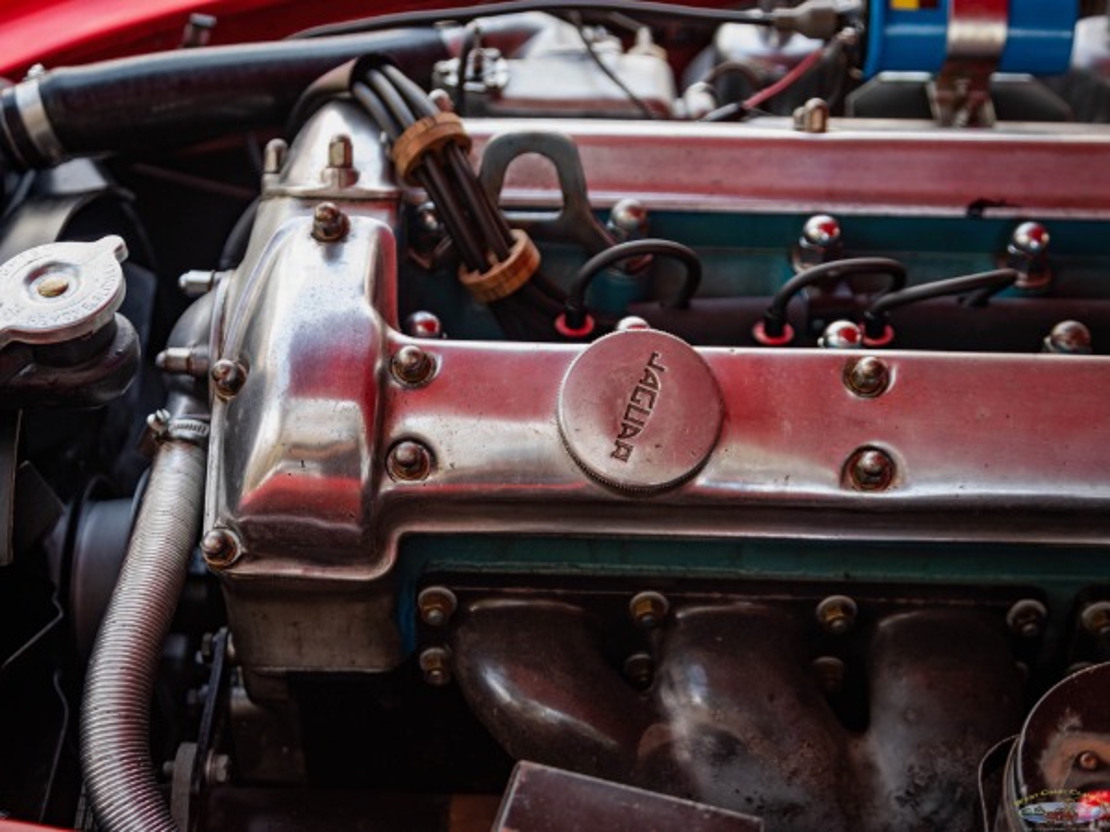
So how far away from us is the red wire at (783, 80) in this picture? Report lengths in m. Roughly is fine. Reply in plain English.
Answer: Measured from the camera, the red wire at (783, 80) is 1.24 metres away.
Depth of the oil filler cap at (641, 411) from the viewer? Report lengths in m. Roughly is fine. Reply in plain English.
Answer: The oil filler cap at (641, 411) appears at a camera distance of 0.86 metres.
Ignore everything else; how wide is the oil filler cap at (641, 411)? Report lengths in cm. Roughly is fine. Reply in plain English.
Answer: Edge to edge, the oil filler cap at (641, 411) spans 7 centimetres.
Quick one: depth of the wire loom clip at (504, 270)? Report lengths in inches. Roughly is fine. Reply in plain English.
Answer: The camera is separated from the wire loom clip at (504, 270) by 38 inches.
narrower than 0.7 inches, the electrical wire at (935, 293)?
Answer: Yep
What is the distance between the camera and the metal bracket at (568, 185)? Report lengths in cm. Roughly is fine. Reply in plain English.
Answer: The distance from the camera to the metal bracket at (568, 185) is 99 centimetres.
